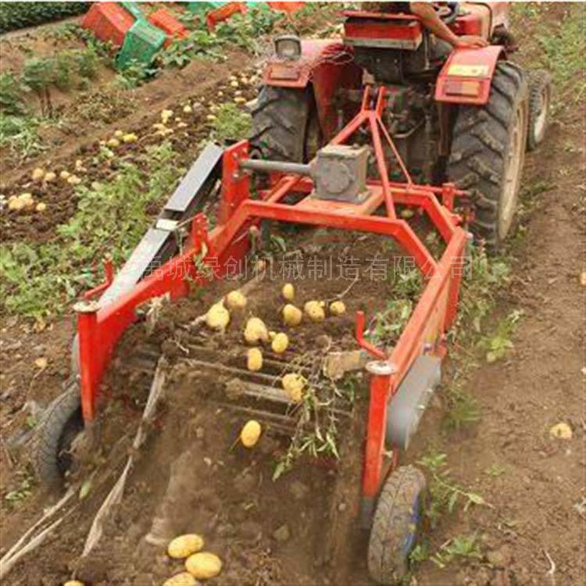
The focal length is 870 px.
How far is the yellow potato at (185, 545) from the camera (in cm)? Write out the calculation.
Opposite edges: (167, 554), (202, 536)
True size ≈ 15.8 cm
Apparent size = √((202 - 167)² + (554 - 536)²) = 39 px
Depth = focal length × true size / apparent size = 870 × 15.8 / 39 = 352.5 cm
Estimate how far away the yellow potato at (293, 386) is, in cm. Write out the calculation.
Opposite edges: (293, 373), (293, 402)
True size ≈ 12.6 cm
Apparent size = 402 - 373 = 29 px
Depth = focal length × true size / apparent size = 870 × 12.6 / 29 = 378.0 cm
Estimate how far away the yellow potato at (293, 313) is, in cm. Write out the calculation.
Opposite edges: (291, 303), (291, 326)
True size ≈ 11.5 cm
Apparent size = 326 - 303 = 23 px
Depth = focal length × true size / apparent size = 870 × 11.5 / 23 = 435.0 cm
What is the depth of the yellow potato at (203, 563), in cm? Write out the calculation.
Opposite edges: (184, 565), (222, 565)
True size ≈ 15.2 cm
Apparent size = 222 - 184 = 38 px
Depth = focal length × true size / apparent size = 870 × 15.2 / 38 = 348.0 cm
